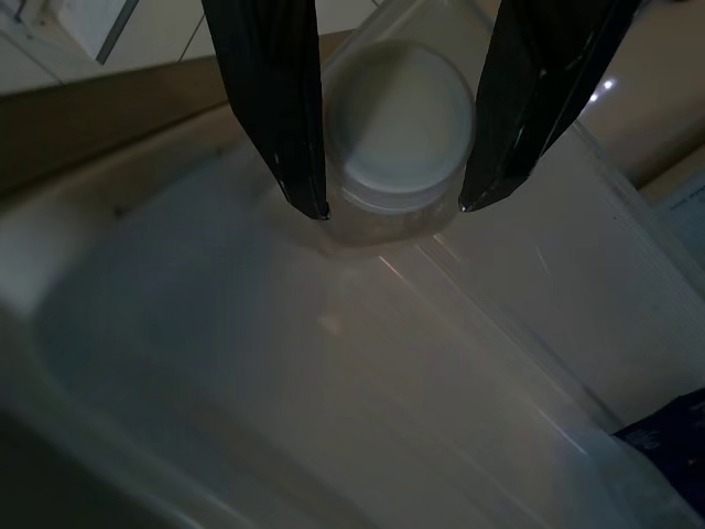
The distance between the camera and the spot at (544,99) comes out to 0.073 meters.
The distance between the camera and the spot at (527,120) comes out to 0.079 meters.
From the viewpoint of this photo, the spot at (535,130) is 0.081 meters away.
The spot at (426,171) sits 0.093 meters from the camera.
